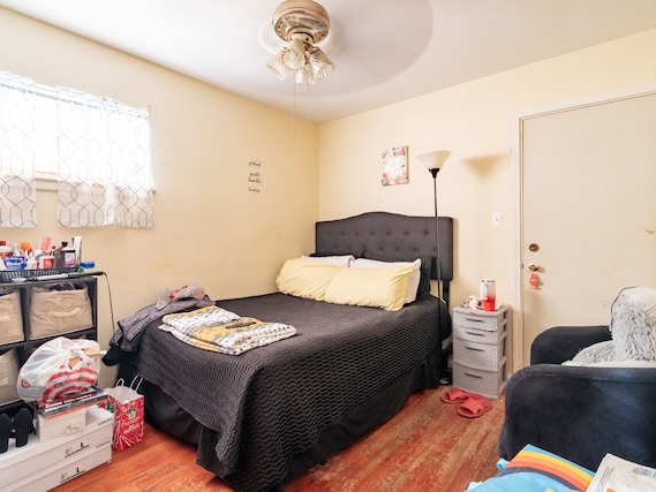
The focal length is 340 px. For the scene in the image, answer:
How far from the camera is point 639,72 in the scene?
216 cm

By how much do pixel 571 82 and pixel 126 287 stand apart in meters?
3.46

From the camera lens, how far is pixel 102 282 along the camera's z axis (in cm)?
226

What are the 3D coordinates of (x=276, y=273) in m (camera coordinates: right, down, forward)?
(-0.52, 0.28, 3.43)

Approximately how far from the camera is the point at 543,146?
2512 millimetres

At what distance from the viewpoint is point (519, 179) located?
260 cm

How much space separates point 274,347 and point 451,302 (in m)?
1.89

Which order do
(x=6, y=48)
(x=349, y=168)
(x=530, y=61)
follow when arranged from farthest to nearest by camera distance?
(x=349, y=168) > (x=530, y=61) > (x=6, y=48)

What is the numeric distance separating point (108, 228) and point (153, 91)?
1.08 meters

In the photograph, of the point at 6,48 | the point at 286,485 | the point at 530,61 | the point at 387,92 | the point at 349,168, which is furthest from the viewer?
the point at 349,168

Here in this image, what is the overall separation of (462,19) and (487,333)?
2069 millimetres

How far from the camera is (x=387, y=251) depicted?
320 centimetres

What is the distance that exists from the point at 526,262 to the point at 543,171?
2.28 feet

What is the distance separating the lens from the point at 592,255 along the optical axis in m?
2.35

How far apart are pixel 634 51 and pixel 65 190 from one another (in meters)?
3.73

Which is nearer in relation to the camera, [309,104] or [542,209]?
[542,209]

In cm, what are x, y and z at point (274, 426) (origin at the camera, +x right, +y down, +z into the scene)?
(-22, 75, 141)

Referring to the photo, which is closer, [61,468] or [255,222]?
[61,468]

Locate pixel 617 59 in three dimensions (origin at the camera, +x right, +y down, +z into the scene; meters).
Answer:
(1.92, -1.24, 2.23)

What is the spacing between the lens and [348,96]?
3063 millimetres

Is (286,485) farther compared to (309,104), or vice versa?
(309,104)

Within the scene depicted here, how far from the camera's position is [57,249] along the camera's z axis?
192cm

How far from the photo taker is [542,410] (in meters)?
1.16
